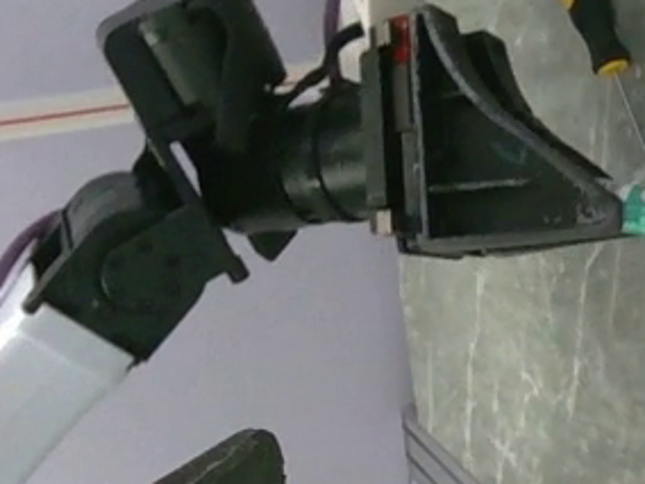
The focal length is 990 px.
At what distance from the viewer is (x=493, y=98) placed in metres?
0.398

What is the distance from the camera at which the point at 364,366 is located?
89.8cm

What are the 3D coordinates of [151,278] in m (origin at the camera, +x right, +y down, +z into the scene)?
(-0.072, 0.017, 0.454)

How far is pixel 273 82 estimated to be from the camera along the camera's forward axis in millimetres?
460

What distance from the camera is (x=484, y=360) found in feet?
2.302

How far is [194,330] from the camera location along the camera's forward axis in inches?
33.54

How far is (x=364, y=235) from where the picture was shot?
0.869 meters

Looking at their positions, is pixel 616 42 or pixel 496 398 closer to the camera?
pixel 616 42

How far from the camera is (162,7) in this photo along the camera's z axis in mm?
434

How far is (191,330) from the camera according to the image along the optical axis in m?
0.851

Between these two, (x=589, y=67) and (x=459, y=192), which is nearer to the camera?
(x=459, y=192)

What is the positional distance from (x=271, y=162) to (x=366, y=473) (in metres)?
0.537

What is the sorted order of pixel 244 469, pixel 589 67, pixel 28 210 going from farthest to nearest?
pixel 28 210
pixel 589 67
pixel 244 469

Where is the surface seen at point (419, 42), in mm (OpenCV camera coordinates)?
(40, -80, 406)

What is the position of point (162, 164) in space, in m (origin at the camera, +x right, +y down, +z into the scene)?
(-0.067, -0.033, 0.459)

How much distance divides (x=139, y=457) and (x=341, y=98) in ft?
1.674

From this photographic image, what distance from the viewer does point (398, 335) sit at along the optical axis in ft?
2.942

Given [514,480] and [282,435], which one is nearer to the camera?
[514,480]

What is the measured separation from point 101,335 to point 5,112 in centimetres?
30.9

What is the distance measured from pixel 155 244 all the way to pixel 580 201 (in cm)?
18.5

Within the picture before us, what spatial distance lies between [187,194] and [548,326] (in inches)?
9.69

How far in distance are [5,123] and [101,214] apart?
0.293 metres

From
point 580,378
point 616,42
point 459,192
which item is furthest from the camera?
point 580,378
